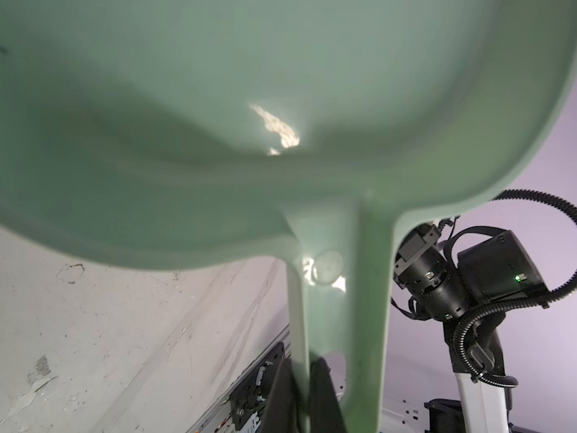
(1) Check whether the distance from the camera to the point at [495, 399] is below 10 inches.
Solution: No.
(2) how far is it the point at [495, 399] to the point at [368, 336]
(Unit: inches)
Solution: approx 14.9 inches
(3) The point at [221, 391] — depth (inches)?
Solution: It's roughly 19.5 inches from the lens.
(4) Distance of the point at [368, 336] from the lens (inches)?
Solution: Approximately 3.2 inches.
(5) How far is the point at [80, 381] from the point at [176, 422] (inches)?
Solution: Roughly 6.6 inches.
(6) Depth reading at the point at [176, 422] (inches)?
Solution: Somewhere near 16.1 inches.
